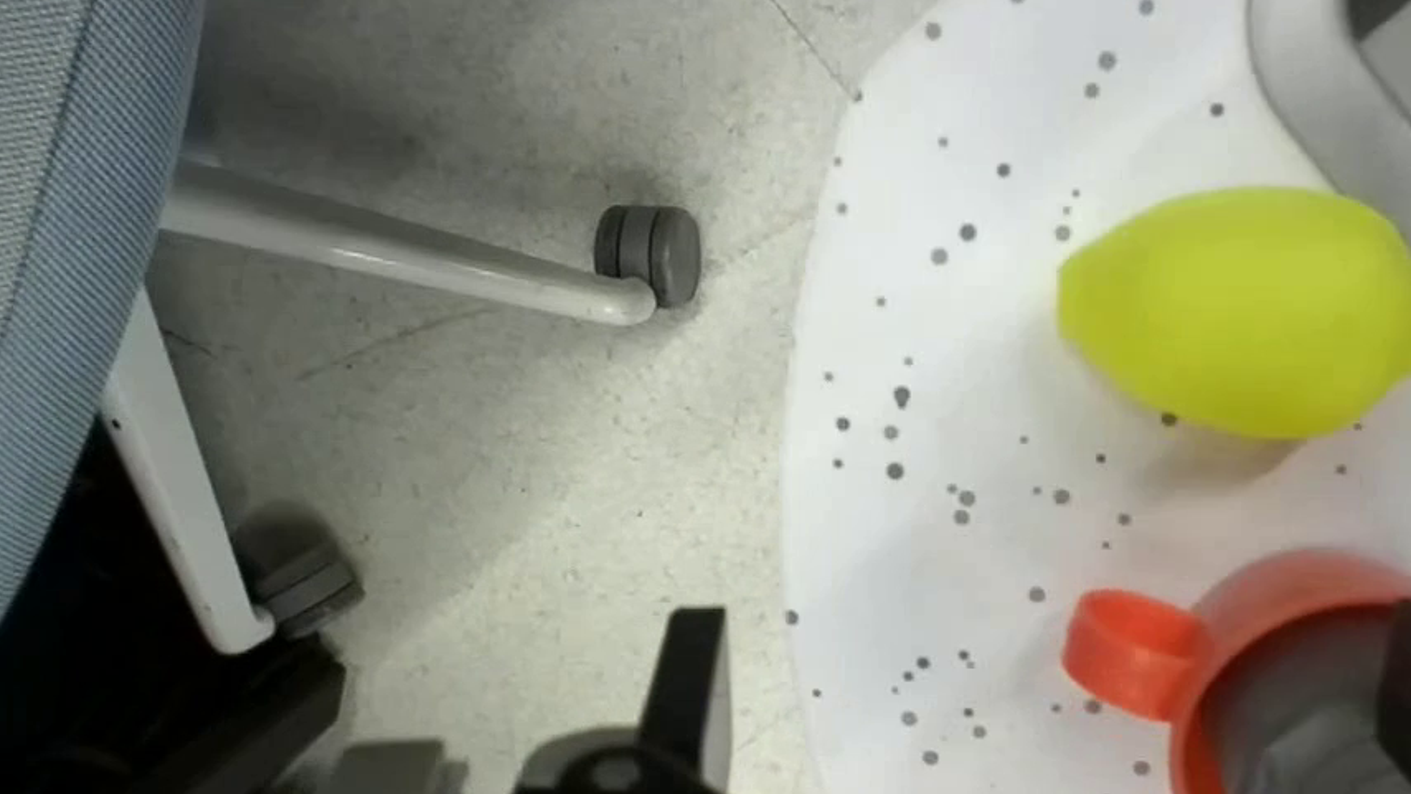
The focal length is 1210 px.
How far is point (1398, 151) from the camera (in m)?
0.19
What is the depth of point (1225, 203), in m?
0.18
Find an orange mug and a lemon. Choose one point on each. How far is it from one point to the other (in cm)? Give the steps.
Orange mug: at (1147, 647), depth ~ 19.3 cm
Lemon: at (1250, 309), depth ~ 17.7 cm
Gap across the image ~ 5.3 cm
Depth gap = 19.3 - 17.7 = 1.6 cm
Total distance = sqrt(gap across the image**2 + depth gap**2) = sqrt(5.3**2 + 1.6**2) = 5.5 cm
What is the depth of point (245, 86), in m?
0.81
